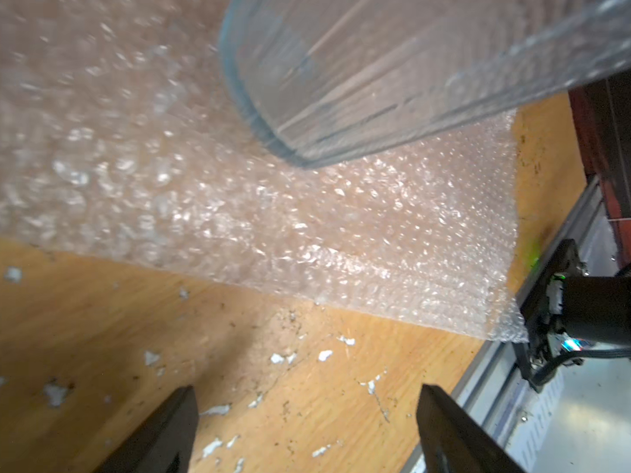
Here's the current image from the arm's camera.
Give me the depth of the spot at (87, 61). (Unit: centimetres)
9.3
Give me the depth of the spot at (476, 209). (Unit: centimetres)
26.5
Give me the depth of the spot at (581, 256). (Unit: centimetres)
44.2
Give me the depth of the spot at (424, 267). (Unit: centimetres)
21.2
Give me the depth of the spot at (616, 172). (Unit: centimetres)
53.2
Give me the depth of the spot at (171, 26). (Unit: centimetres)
11.0
